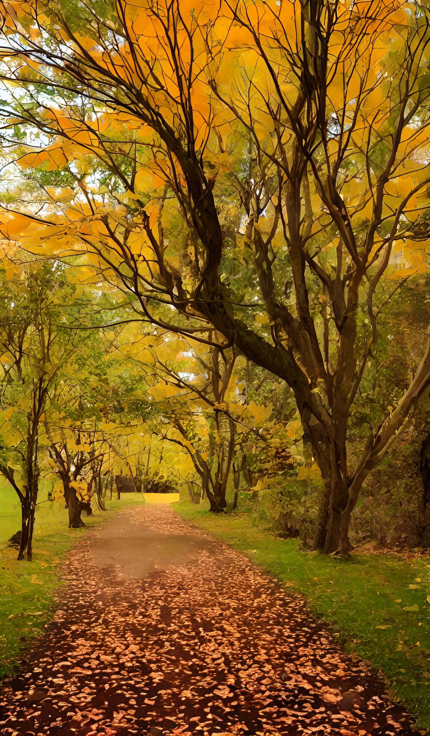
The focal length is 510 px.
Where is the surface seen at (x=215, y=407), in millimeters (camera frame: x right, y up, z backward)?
(7, -533, -6875)

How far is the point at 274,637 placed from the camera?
4379 millimetres

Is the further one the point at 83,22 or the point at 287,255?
the point at 287,255

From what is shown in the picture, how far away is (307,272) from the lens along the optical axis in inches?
332

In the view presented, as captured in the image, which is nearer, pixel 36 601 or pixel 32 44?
pixel 32 44

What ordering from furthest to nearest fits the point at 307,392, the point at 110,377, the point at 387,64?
1. the point at 110,377
2. the point at 307,392
3. the point at 387,64

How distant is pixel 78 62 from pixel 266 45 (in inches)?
55.1

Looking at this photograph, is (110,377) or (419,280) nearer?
(419,280)

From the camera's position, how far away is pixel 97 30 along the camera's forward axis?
3.46 meters

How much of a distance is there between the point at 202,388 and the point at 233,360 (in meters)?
1.02

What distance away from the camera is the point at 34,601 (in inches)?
210

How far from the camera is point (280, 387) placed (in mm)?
11930

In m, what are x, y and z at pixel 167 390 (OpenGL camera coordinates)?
(-0.84, -0.41, -9.04)

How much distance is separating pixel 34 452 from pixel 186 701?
18.8ft

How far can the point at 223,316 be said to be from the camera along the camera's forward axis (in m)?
5.26

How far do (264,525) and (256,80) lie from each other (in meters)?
9.66

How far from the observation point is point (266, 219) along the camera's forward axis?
6785 millimetres

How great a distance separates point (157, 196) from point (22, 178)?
1.82 metres

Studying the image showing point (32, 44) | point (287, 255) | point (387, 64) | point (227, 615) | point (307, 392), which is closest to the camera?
point (32, 44)

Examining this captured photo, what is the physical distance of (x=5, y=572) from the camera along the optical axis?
21.9ft

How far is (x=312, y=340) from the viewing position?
6500 millimetres

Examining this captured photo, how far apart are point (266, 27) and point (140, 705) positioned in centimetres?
461

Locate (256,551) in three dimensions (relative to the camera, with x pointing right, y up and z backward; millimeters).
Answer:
(693, -3105, -8531)
